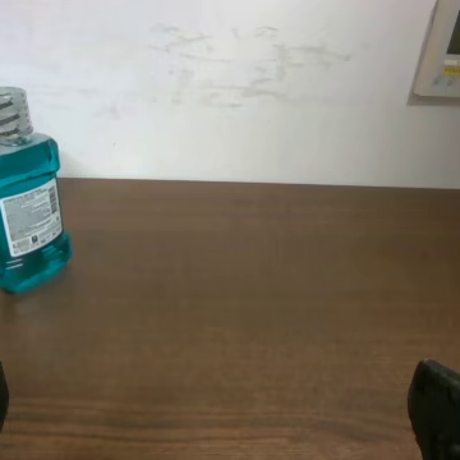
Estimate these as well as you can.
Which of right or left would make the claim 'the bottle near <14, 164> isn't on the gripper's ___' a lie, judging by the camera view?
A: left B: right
A
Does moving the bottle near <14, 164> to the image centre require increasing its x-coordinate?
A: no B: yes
B
